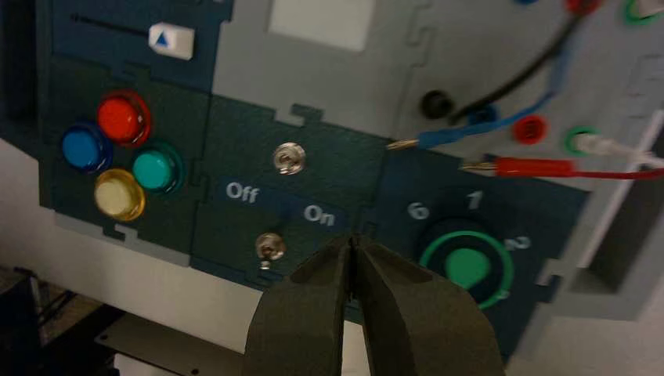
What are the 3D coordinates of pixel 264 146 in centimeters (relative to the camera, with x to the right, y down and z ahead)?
(-3.4, -2.4, 18.0)

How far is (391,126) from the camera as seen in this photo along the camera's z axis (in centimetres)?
16.6

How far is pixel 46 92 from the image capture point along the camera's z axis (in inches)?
7.67

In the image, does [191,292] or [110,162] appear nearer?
[110,162]

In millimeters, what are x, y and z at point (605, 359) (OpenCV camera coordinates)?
(224, 137, 266)

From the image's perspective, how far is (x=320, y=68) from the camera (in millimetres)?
166

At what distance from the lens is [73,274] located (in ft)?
1.11

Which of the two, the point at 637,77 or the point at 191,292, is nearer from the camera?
the point at 637,77

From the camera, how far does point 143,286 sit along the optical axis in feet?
1.07

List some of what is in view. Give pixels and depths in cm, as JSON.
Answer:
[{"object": "blue probe", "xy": [438, 139], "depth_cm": 15.1}]

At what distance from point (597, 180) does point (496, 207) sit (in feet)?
0.15

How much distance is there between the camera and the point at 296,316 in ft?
0.24

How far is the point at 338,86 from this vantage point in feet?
0.55

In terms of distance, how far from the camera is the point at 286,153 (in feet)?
0.59

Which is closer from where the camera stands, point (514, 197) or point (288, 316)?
point (288, 316)

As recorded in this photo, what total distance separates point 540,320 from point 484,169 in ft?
0.30

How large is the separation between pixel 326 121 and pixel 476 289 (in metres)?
0.11

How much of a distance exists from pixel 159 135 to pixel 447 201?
0.16 m
